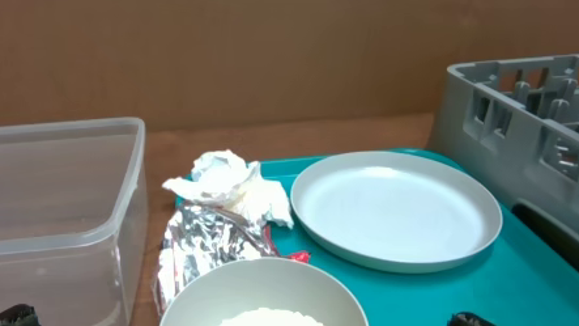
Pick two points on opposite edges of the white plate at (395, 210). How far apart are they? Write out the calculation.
Real size ≈ 18.5 cm
Opposite edges: (292, 199), (500, 225)
Size in pixels = √((500 - 292)² + (225 - 199)²) = 210 px
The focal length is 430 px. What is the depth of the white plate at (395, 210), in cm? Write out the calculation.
Depth = focal length · real size / size in pixels = 430 · 18.5 / 210 = 37.9 cm
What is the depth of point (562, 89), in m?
0.50
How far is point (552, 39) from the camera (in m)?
0.59
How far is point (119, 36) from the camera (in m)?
0.56
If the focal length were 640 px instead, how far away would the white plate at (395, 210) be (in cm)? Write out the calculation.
Depth = focal length · real size / size in pixels = 640 · 18.5 / 210 = 56.4 cm
